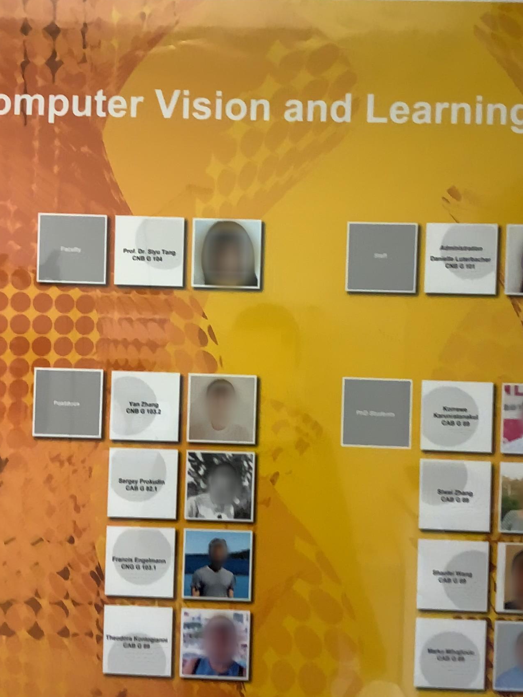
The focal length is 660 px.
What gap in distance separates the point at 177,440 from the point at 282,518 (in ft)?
0.47

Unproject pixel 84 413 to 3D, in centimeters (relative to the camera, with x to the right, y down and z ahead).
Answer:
(-19, 7, 73)

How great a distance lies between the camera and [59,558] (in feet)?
2.40

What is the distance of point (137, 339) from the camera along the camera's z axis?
2.37 ft

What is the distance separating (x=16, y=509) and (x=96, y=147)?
0.41 metres

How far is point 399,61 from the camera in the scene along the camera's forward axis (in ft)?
2.32

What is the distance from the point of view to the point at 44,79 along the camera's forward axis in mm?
727

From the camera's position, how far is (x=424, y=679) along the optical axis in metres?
0.72

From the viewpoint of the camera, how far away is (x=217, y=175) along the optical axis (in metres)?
0.72

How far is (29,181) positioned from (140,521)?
0.39 metres

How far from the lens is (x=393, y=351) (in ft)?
2.34

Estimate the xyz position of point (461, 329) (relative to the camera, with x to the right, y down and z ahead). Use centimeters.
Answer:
(22, -2, 71)

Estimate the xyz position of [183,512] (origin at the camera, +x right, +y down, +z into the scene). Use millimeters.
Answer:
(-85, 179, 725)

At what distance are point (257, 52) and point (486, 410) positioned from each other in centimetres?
46

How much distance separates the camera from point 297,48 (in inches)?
28.0

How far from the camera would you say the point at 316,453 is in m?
0.72

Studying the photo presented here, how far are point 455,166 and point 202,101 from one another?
0.28 meters

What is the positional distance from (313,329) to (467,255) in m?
0.19
